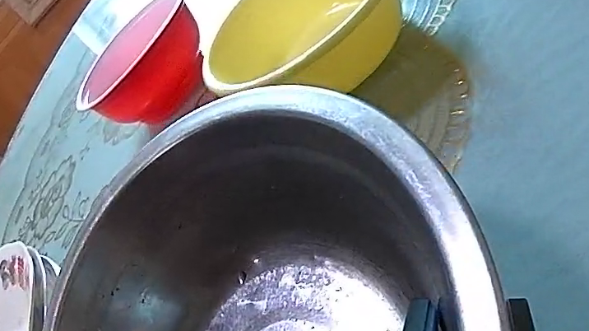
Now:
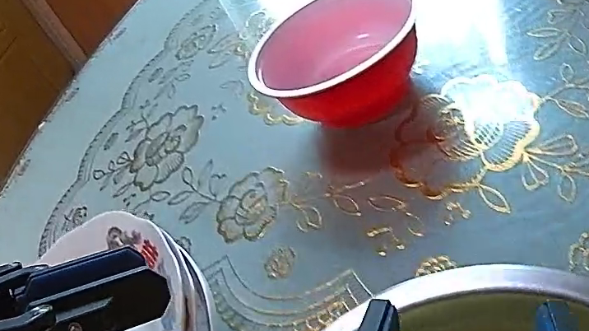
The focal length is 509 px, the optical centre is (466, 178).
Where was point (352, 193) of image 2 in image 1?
hidden
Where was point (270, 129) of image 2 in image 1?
[116, 147]
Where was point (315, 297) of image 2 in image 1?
hidden
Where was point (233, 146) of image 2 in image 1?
[93, 174]
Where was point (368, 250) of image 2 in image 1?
hidden
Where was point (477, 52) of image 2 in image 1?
hidden
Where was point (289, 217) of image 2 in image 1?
hidden
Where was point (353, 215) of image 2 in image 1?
hidden
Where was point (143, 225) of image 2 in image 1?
[14, 245]
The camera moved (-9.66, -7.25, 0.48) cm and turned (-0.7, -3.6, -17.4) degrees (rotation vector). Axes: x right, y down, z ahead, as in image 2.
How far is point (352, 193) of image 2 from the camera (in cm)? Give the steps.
Same point in image 1: hidden, so can't triangulate
Depth ≈ 28.9 cm
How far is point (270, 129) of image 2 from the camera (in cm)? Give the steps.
Same point in image 1: (116, 147)
Lens distortion: too large to triangulate
Depth ≈ 34.7 cm
